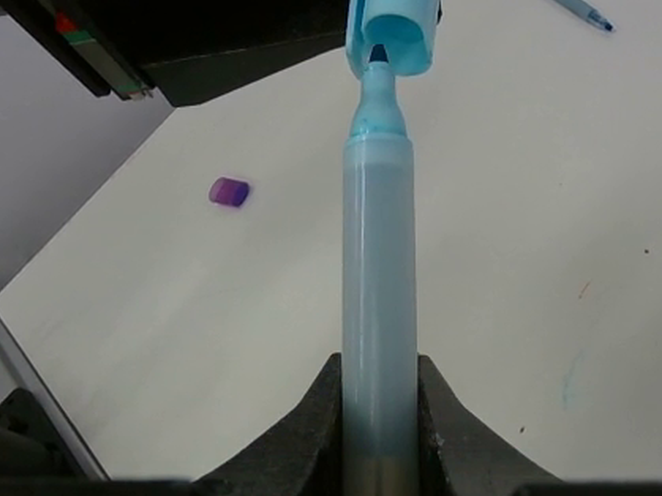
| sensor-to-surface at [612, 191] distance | 40.4 centimeters |
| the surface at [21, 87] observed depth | 68.0 centimeters |
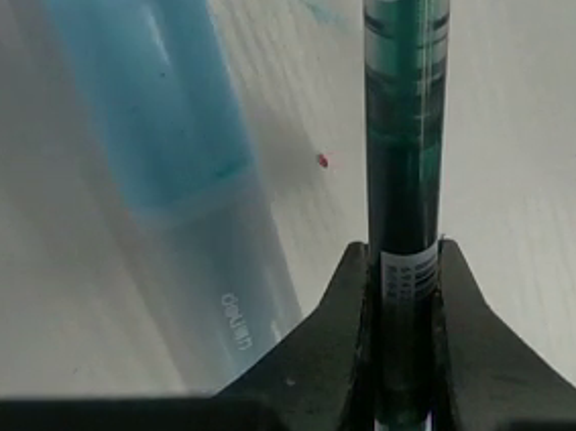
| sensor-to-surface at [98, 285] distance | 15.7 centimeters |
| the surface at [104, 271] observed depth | 15.6 centimeters |
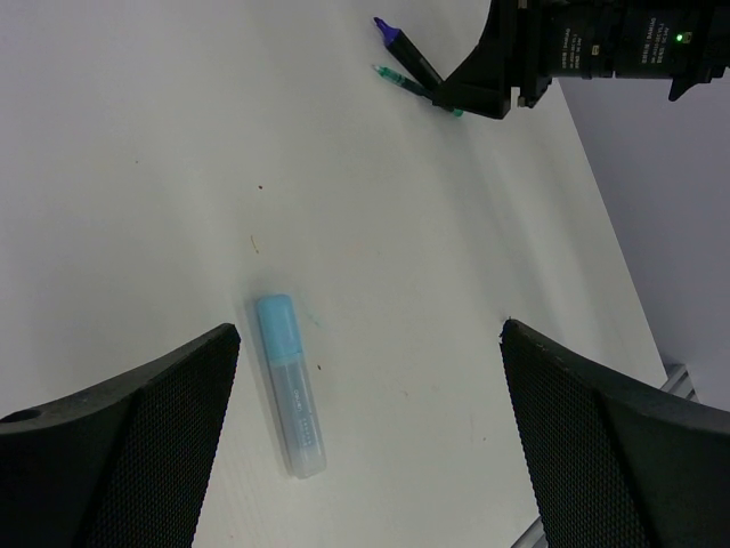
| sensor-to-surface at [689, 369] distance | 70.1 centimeters |
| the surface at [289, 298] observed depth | 30.3 centimeters |
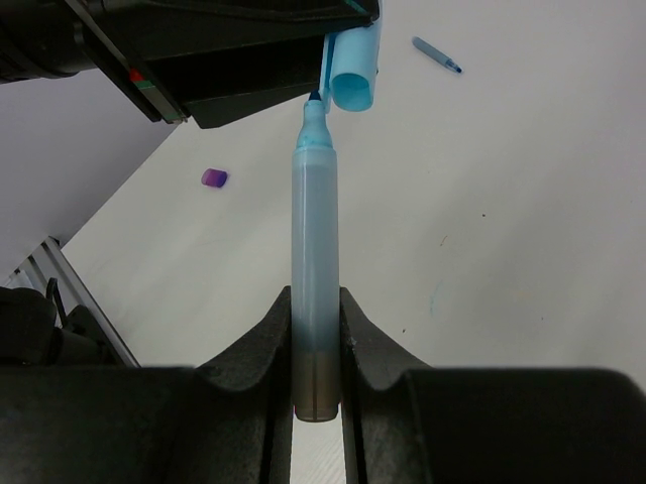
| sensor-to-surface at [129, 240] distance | 57.9 centimeters |
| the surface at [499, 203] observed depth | 38.2 centimeters |
